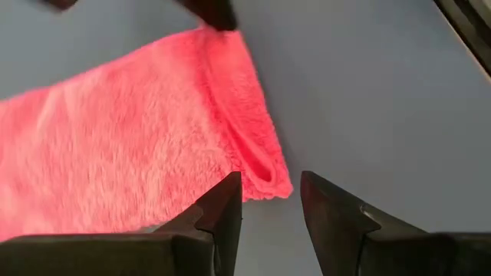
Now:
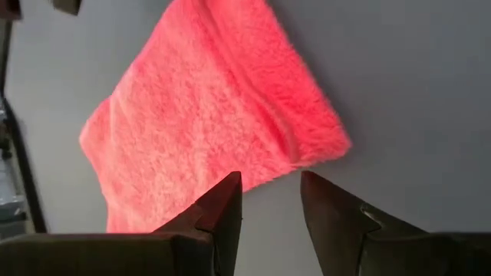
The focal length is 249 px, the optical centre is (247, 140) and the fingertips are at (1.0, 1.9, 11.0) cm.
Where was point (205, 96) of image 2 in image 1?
[178, 123]
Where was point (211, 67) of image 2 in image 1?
[195, 102]
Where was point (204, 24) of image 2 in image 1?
[202, 68]
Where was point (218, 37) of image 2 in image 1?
[213, 83]
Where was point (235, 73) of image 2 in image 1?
[224, 114]
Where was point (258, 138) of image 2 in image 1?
[221, 170]
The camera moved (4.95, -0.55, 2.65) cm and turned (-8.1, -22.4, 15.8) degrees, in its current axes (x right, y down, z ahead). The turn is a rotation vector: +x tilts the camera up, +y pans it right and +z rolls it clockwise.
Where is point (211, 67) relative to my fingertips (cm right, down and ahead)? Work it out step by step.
Match in image 1: (195, 102)
Lens distortion: small
Without the rotation = (195, 102) rotated by (8.1, 22.4, -15.8) degrees = (279, 68)
Shift in x = 279 − 211 = 68 px
Pixels from centre = 279 − 247 = 32 px
Depth = (focal length × move right − pixels from centre × move ahead) ÷ shift = (249 × 4.95 − 32 × 2.65) ÷ 68 = (1232.55 − 84.8) ÷ 68 = 1147.75 ÷ 68 = 16.9 cm
Right of the camera = (x − centre x) × depth ÷ focal length = (211 − 247) × 16.9 ÷ 249 = -2.4 cm
Down from the camera = (y − centre y) × depth ÷ focal length = (67 − 140) × 16.9 ÷ 249 = -5.0 cm
Offset = (right, down, depth) − fingertips = (-2.4, -5.0, 16.9) − (1.0, 1.9, 11.0) = (-3.4, -6.9, 5.9) cm
Would closing now pinch that exact spot? no
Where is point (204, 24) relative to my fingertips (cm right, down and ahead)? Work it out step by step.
Match in image 1: (202, 68)
Lens distortion: small
Without the rotation = (202, 68) rotated by (8.1, 22.4, -15.8) degrees = (276, 31)
Shift in x = 276 − 204 = 72 px
Pixels from centre = 276 − 247 = 29 px
Depth = (focal length × move right − pixels from centre × move ahead) ÷ shift = (249 × 4.95 − 29 × 2.65) ÷ 72 = (1232.55 − 76.85) ÷ 72 = 1155.7 ÷ 72 = 16.1 cm
Right of the camera = (x − centre x) × depth ÷ focal length = (204 − 247) × 16.1 ÷ 249 = -2.8 cm
Down from the camera = (y − centre y) × depth ÷ focal length = (24 − 140) × 16.1 ÷ 249 = -7.5 cm
Offset = (right, down, depth) − fingertips = (-2.8, -7.5, 16.1) − (1.0, 1.9, 11.0) = (-3.8, -9.4, 5.1) cm
Would closing now pinch that exact spot? no
